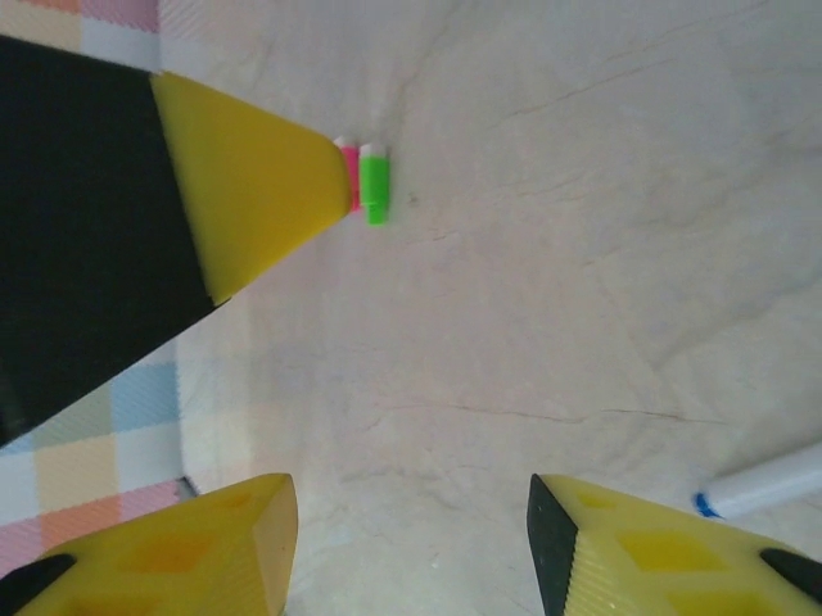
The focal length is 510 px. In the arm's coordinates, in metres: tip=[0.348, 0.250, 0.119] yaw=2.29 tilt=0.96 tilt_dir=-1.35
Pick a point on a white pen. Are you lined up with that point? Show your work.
White pen: at (771, 481)
Going straight down, the gripper lands at: (675, 405)
Error right in the image: about 0.027 m
Error up in the image: about -0.014 m
Image right, in the arm's axes = (cos(yaw), sin(yaw)) = (cos(2.29), sin(2.29)) = (-0.659, 0.752)
Image up, in the arm's axes = (-sin(yaw), cos(yaw)) = (-0.752, -0.659)
Move = error right * image right + error up * image up = 0.027 * (-0.659, 0.752) + (-0.014) * (-0.752, -0.659) = (-0.007, 0.030) m
Goal = tip + move = (0.348, 0.250) + (-0.007, 0.030) = (0.341, 0.280) m
Distance to move = sqrt((-0.007)^2 + 0.030^2) = 0.031 m
Lined up (within 0.02 m)? 0.031 >= 0.02, so no
